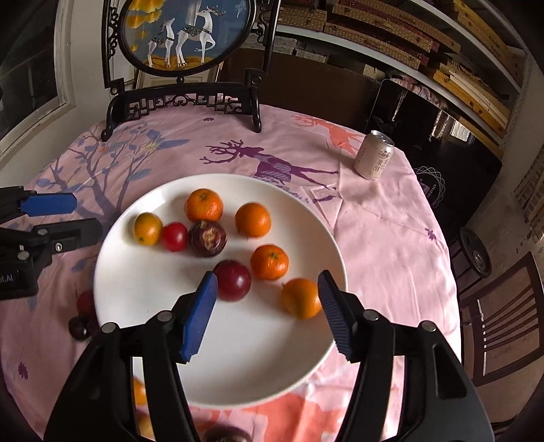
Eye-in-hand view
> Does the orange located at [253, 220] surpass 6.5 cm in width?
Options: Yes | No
No
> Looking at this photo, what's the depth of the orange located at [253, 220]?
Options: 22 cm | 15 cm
22 cm
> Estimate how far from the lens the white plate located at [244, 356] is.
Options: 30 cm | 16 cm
16 cm
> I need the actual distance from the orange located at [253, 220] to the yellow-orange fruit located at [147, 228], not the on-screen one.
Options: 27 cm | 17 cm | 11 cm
11 cm
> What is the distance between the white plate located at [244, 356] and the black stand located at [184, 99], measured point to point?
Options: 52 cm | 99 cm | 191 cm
52 cm
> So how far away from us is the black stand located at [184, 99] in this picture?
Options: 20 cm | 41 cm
41 cm
